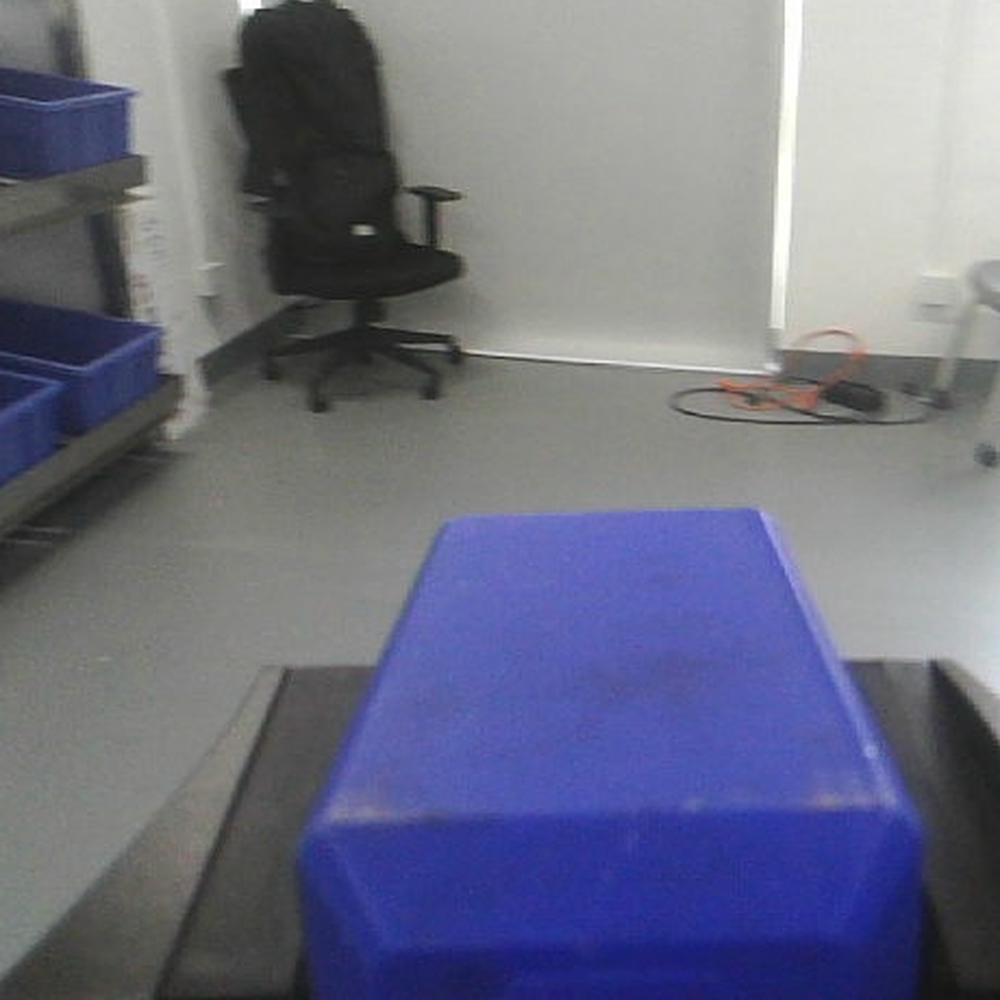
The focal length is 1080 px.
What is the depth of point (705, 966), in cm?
6.6
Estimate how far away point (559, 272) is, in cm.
328.4
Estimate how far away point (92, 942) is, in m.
0.073
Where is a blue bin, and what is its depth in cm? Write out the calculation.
Location: (616, 781)
Edges: (340, 755), (888, 755)
Size in pixels = 888 - 340 = 548 px
Physical size ~ 4.0 cm
Distance = focal length * physical size / size in pixels = 1080 * 4.0 / 548 = 7.9 cm
